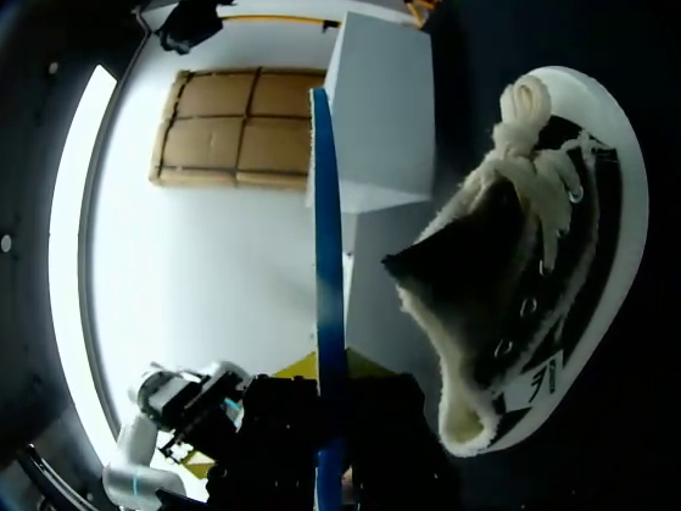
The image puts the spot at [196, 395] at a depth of 0.232 m.
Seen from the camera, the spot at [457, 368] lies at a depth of 0.079 m.
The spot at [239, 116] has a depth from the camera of 1.283 m.
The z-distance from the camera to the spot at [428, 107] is 0.299 m.
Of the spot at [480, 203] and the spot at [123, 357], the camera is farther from the spot at [123, 357].
